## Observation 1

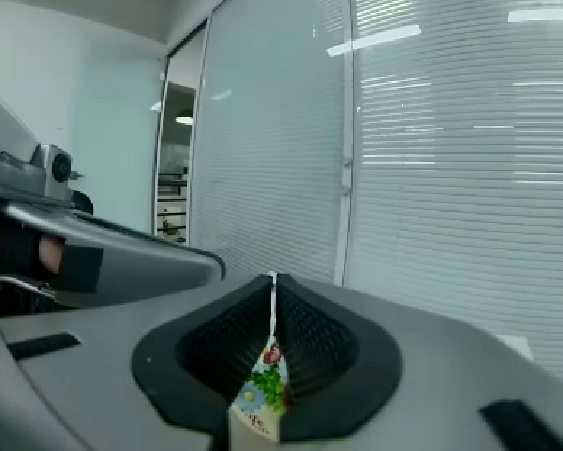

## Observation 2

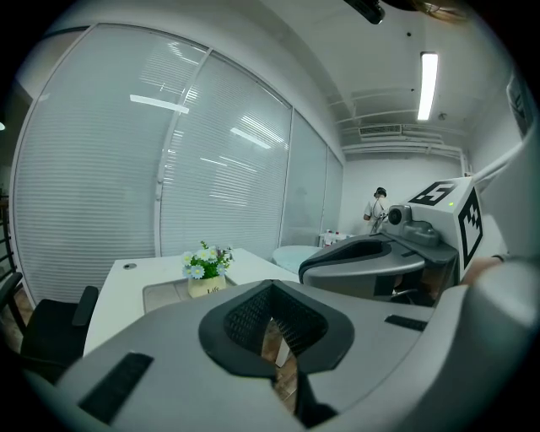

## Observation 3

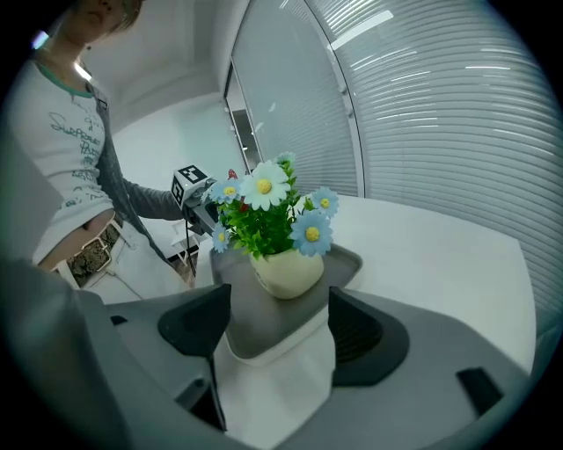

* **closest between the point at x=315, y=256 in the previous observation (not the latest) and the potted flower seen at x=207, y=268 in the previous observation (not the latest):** the point at x=315, y=256 in the previous observation (not the latest)
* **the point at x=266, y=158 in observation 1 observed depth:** 945 millimeters
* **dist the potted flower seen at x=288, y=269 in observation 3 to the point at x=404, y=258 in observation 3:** 209 millimeters
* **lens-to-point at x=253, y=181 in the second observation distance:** 1077 millimeters
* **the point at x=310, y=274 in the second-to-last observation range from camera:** 100 millimeters
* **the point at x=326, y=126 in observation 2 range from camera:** 1955 millimeters
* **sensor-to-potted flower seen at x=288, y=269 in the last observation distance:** 159 millimeters
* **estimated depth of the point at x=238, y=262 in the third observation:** 288 millimeters
